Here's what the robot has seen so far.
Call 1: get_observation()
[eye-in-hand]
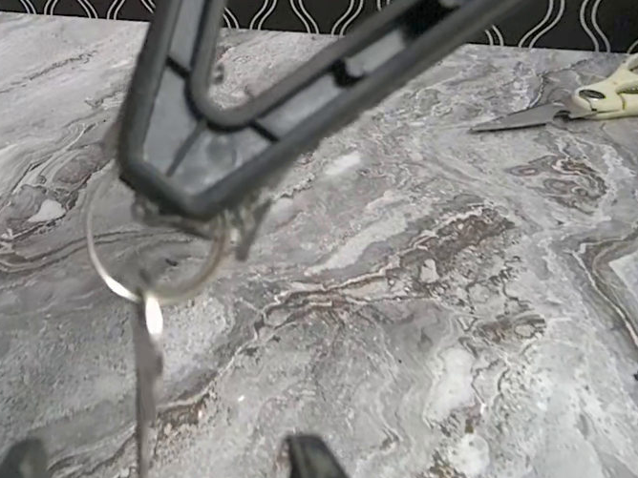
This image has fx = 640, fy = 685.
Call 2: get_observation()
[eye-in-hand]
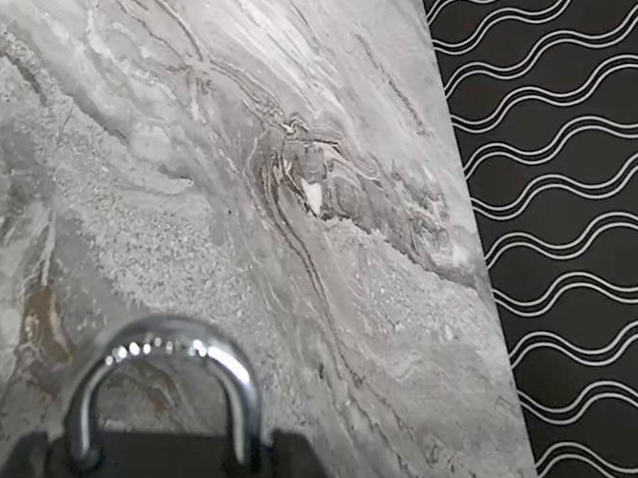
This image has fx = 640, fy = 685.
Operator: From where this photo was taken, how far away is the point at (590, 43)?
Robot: Looks like 642 mm.
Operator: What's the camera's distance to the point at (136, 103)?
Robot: About 243 mm.
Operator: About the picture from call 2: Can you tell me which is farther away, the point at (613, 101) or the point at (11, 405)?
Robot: The point at (613, 101) is further away.
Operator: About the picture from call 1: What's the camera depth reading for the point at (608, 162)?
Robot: 422 mm, roughly.
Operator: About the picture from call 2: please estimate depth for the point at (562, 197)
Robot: Around 645 mm.
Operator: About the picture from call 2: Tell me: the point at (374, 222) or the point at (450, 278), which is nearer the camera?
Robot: The point at (374, 222) is in front.
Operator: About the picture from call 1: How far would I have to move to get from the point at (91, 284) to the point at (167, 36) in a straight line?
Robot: About 244 mm, straight-line.
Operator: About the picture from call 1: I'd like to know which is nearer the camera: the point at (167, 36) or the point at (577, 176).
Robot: It's the point at (167, 36).
